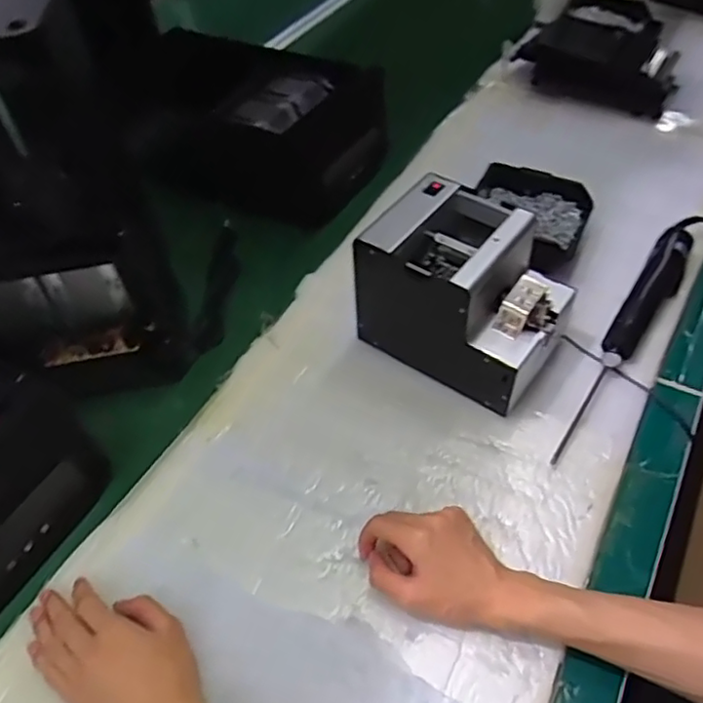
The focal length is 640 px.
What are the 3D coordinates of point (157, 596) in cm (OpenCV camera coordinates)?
(-15.7, 19.9, 51.7)

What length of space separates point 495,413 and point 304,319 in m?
0.24

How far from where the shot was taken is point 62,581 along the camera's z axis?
529mm

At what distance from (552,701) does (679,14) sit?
1236mm

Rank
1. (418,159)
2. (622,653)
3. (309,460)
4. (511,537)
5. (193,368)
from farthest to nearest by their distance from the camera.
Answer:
(418,159) > (193,368) > (309,460) > (511,537) > (622,653)

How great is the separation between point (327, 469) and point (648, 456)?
0.30 m

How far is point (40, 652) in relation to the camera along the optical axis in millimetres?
475

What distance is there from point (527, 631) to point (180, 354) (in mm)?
445

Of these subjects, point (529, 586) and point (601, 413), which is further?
point (601, 413)

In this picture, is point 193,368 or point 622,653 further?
point 193,368

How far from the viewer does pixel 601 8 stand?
3.414ft

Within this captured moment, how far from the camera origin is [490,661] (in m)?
0.47

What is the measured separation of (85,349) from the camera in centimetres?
69.2

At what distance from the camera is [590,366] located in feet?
2.14

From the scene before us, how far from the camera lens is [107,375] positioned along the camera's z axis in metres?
0.71

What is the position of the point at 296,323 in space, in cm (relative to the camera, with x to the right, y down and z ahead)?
(-6.0, -3.1, 70.7)

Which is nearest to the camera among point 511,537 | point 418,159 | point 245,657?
point 245,657

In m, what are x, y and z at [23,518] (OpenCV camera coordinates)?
(-0.271, 0.138, 0.532)

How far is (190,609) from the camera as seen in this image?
50.9 cm

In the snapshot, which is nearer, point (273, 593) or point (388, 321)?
point (273, 593)

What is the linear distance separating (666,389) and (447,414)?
0.22 m

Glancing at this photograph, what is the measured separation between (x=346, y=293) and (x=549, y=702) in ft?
1.45

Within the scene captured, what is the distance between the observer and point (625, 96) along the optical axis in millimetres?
950
